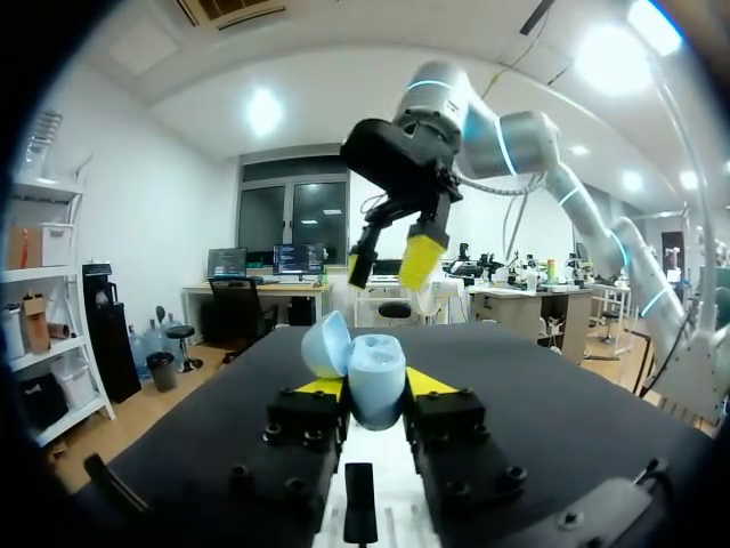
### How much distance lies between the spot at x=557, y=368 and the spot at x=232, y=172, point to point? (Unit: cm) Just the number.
382.1

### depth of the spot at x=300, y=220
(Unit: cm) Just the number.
288.2

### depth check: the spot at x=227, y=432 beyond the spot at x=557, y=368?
no

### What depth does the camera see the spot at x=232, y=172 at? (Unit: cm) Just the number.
276.8

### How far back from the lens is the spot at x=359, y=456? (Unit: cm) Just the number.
18.2

